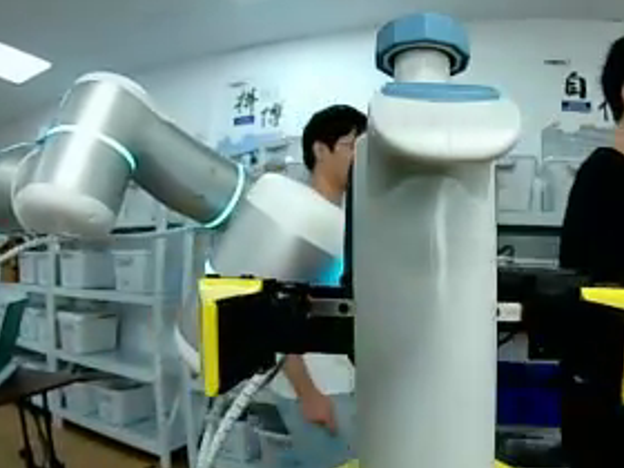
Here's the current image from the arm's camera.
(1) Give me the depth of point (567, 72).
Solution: 2.16 m
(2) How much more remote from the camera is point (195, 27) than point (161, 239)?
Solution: 0.41 m
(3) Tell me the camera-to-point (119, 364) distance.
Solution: 2.60 m
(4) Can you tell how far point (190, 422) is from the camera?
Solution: 2.33 m
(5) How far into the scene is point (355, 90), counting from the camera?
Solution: 2.68 m
